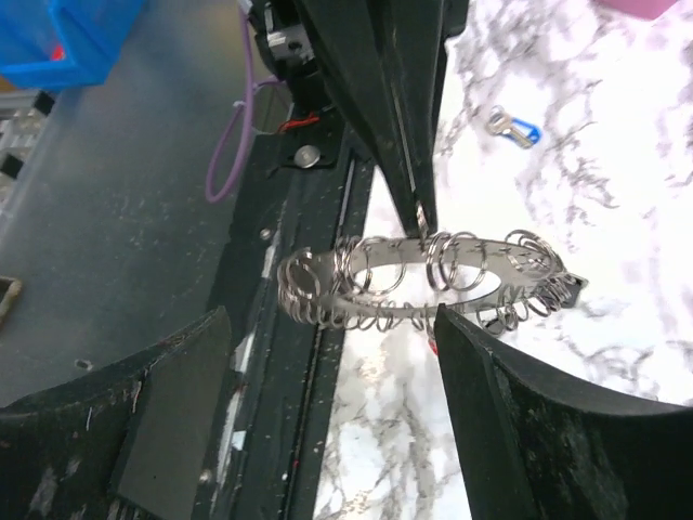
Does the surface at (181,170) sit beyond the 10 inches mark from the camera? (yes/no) Yes
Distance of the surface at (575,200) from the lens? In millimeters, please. 386
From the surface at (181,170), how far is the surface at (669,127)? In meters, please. 0.528
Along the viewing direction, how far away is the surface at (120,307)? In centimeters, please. 47.5
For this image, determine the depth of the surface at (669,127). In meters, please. 0.390
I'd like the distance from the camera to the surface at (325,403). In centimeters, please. 38.1
